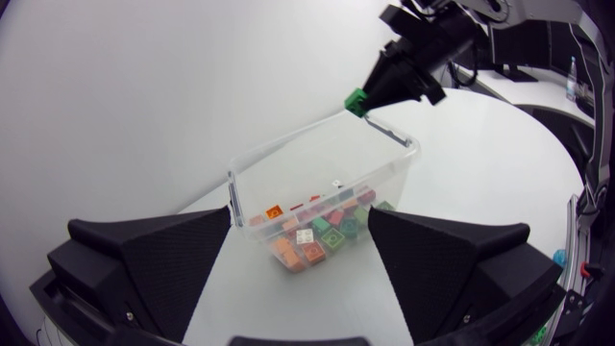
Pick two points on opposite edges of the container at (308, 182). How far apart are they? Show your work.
True size ≈ 22.8 cm
Edge pixels: (303, 129), (352, 243)
Size in the image = √((352 − 303)² + (243 − 129)²) = 124 px
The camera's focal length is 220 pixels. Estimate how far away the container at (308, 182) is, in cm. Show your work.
Depth = focal length × true size / size in the image = 220 × 22.8 / 124 = 40.5 cm
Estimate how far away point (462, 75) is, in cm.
102.8
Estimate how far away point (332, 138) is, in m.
0.42
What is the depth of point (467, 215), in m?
0.34
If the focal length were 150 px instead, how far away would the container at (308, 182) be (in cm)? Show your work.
Depth = focal length × true size / size in the image = 150 × 22.8 / 124 = 27.6 cm
